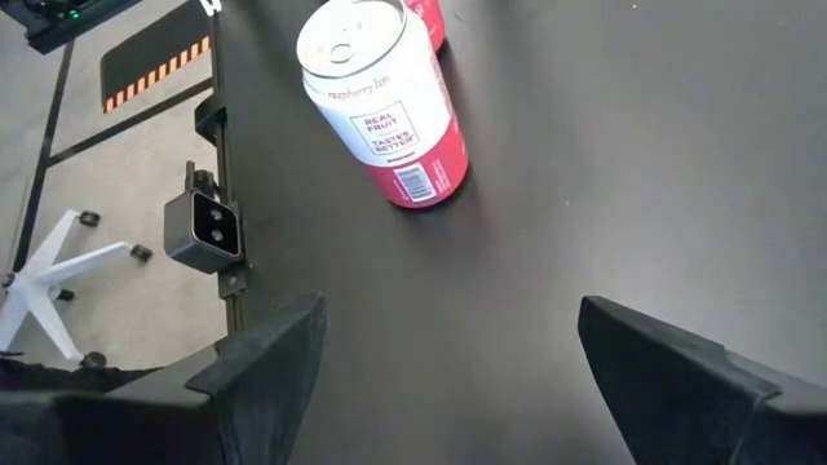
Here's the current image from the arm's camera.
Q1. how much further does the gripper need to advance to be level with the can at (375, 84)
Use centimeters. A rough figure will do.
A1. Around 10 cm forward.

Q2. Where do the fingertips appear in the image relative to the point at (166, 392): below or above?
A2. The fingertips appear above the point at (166, 392) in the image.

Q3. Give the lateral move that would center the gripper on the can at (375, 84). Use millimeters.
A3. It comes to 29 mm to the left.

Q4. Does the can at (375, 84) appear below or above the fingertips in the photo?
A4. In the photo, the can at (375, 84) is above the fingertips.

